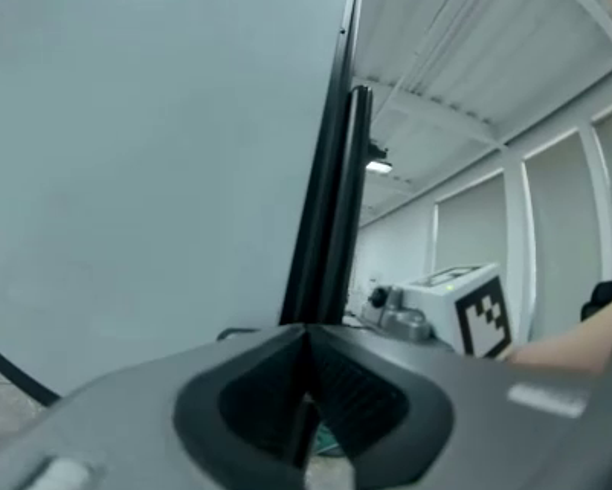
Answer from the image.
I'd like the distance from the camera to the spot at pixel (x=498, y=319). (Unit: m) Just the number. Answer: 0.120
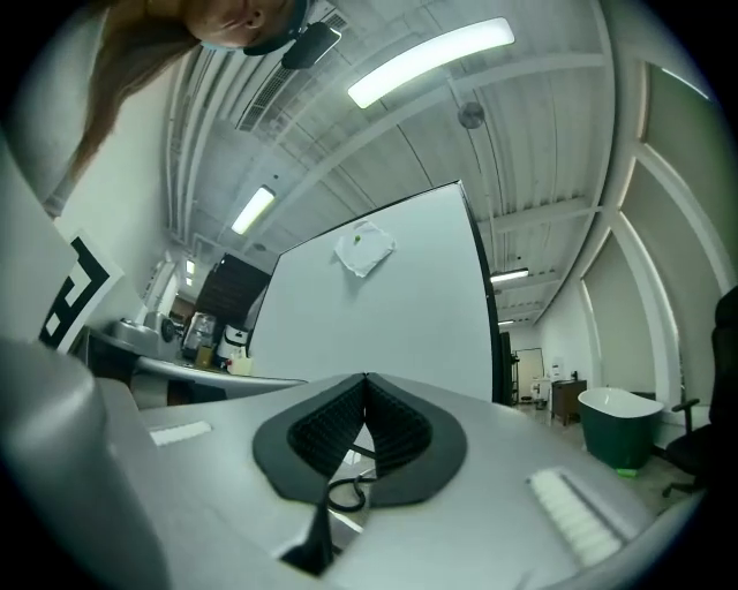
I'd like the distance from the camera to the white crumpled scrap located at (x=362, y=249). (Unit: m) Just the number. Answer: 0.636
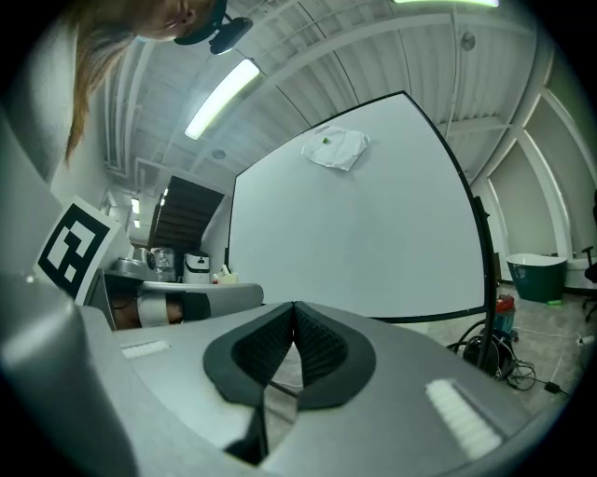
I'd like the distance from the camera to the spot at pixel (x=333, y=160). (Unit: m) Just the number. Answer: 0.502
